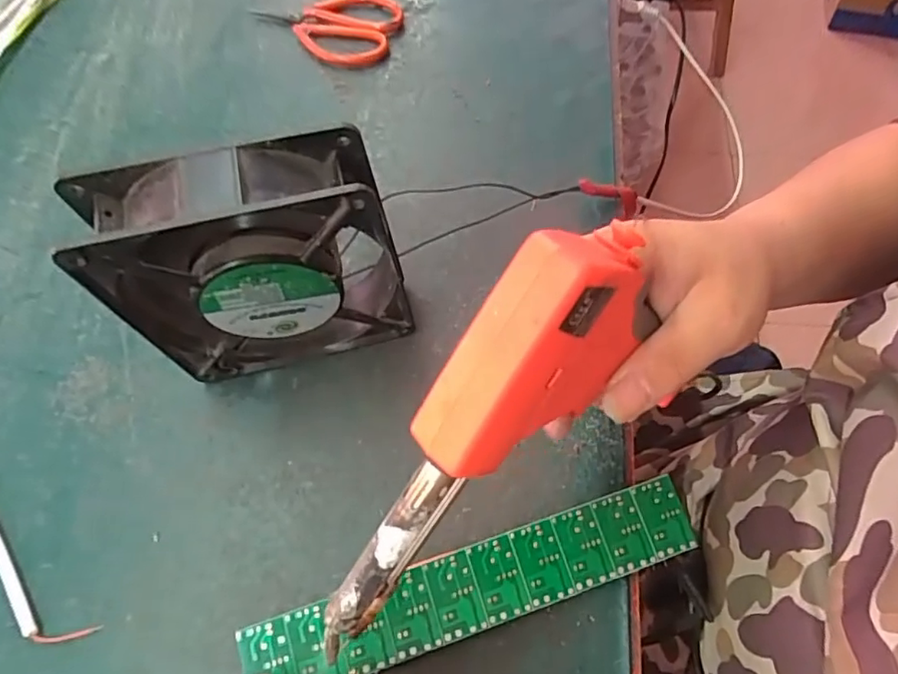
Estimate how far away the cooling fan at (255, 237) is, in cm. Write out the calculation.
Endpoints: (56, 264), (381, 198)
True size ≈ 16.0 cm
Apparent size = √((381 − 56)² + (264 − 198)²) = 332 px
Focal length ≈ 590 px
Depth = focal length × true size / apparent size = 590 × 16.0 / 332 = 28.4 cm
